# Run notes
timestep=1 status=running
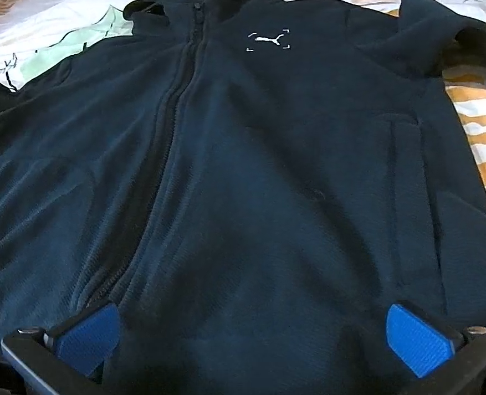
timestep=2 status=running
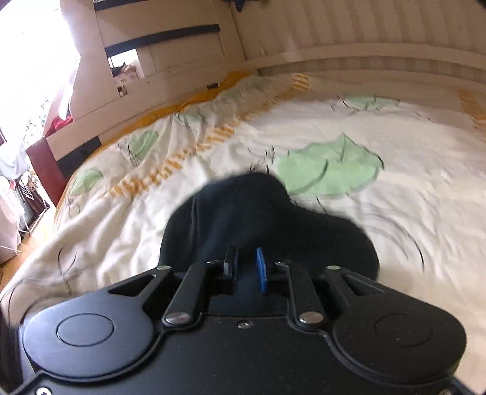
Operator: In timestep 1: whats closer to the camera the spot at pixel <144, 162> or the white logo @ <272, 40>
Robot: Should be the spot at pixel <144, 162>.
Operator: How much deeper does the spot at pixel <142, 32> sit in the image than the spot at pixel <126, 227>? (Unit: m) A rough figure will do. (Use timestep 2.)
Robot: Just about 0.36 m.
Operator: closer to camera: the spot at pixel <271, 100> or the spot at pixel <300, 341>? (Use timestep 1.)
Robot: The spot at pixel <300, 341> is nearer.
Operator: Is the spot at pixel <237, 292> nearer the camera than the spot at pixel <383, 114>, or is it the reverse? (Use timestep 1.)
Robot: The spot at pixel <237, 292> sits closer.
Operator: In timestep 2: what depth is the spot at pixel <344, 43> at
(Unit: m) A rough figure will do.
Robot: About 0.85 m.
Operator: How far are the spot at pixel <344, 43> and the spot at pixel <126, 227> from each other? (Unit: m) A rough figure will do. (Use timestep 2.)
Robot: 1.19 m or so.
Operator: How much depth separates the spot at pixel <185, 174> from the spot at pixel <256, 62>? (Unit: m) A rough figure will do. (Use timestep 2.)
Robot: The spot at pixel <256, 62> sits 0.63 m further back.
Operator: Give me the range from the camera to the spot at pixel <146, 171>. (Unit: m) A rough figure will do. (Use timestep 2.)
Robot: Looks like 0.62 m.
